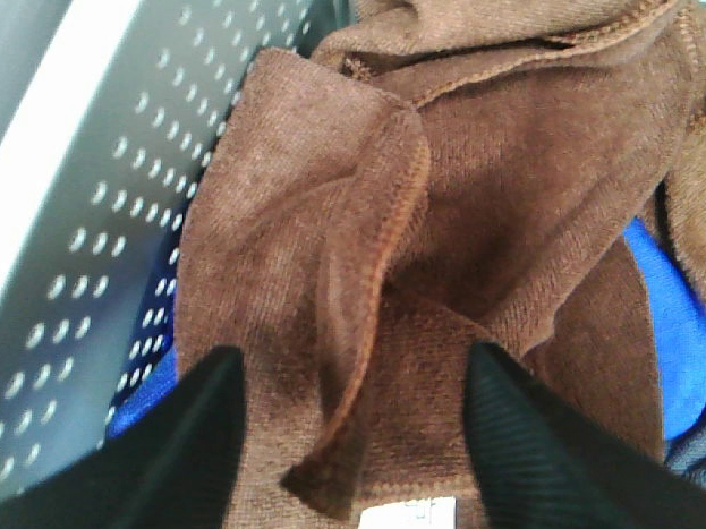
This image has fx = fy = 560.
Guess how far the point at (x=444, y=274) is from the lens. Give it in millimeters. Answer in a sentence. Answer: Measured from the camera, the point at (x=444, y=274) is 173mm away.
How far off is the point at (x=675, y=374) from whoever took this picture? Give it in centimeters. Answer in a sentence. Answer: From the lens, the point at (x=675, y=374) is about 18.7cm away.
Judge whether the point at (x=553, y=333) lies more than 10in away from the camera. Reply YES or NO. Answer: NO
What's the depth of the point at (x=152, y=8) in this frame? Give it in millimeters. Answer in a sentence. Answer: From the viewpoint of this photo, the point at (x=152, y=8) is 102mm away.
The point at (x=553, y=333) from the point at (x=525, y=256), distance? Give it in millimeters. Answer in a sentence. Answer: The point at (x=525, y=256) lies at a distance from the point at (x=553, y=333) of about 26mm.
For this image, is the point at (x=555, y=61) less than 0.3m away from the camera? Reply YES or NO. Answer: YES
